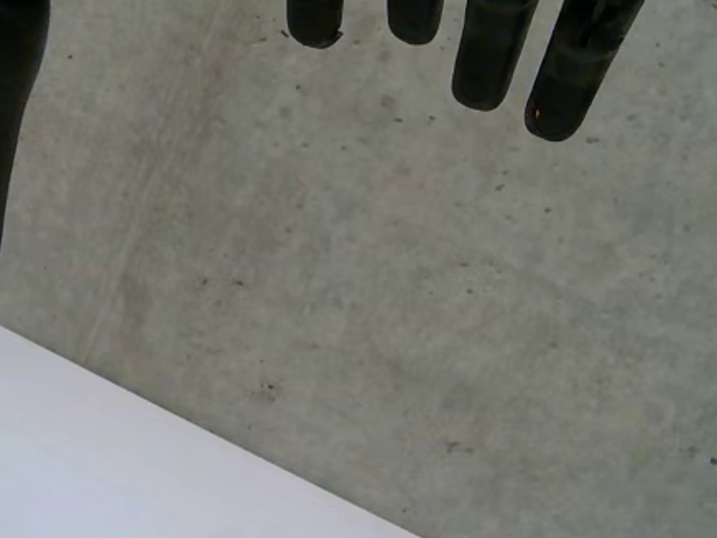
What distance is the point at (640, 347) from the camera at? Somewhere near 0.671 metres.
How far off is the point at (444, 63) from whoever took this picture? The depth is 0.654 metres.
How far off is the point at (185, 50) from whoever took this picture? It's roughly 0.670 metres from the lens.
I want to know how far the point at (531, 285) is from the camera. Looks like 0.671 metres.
Tell me the distance between the camera and the point at (71, 147). The camera is 0.690 metres from the point at (71, 147).
